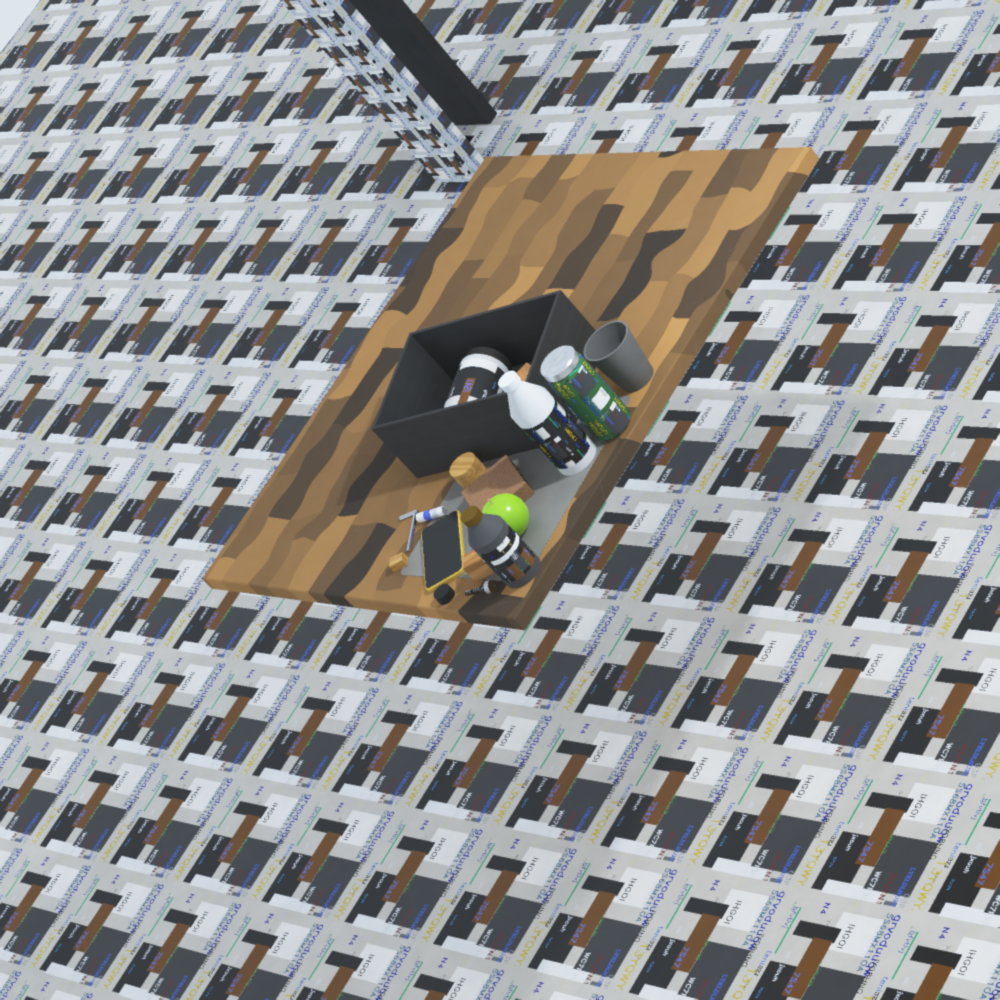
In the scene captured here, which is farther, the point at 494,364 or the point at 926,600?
the point at 926,600

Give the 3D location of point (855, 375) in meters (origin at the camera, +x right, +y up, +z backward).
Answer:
(0.656, 0.230, -6.163)

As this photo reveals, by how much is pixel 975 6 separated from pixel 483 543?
2.446 metres

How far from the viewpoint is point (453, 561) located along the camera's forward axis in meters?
4.925

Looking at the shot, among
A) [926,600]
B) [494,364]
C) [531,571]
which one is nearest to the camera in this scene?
[531,571]

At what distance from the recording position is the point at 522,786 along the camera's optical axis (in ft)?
19.566

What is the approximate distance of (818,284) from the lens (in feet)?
21.067

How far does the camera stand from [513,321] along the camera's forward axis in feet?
16.717

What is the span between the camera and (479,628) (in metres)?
6.354

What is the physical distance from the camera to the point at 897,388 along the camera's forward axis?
6063mm

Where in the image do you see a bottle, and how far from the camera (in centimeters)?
[500,547], 475.0 centimeters

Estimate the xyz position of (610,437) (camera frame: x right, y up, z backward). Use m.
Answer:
(0.162, 0.092, -4.891)

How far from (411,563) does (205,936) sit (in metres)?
1.491

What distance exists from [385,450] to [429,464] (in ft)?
0.539

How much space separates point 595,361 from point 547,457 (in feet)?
0.517

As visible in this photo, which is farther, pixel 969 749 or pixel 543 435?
pixel 969 749

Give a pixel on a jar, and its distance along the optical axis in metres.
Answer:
(585, 393), 4.839 metres

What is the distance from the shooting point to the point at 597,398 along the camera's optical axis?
4.851m

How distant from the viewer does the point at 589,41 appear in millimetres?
7571
